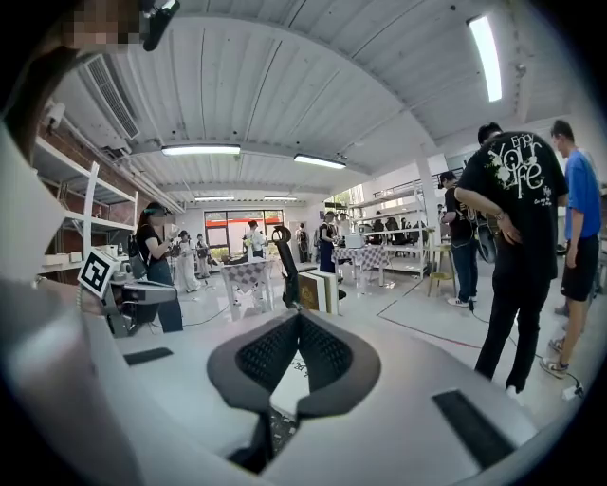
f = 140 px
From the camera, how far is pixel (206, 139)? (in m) 1.897 metres.
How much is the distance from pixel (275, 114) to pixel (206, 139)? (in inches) 50.2 inches.
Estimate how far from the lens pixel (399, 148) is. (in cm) 251.8 centimetres.
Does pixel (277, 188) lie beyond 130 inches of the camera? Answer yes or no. Yes.
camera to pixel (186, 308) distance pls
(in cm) 208.2 centimetres.
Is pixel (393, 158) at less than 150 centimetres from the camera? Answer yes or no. No.
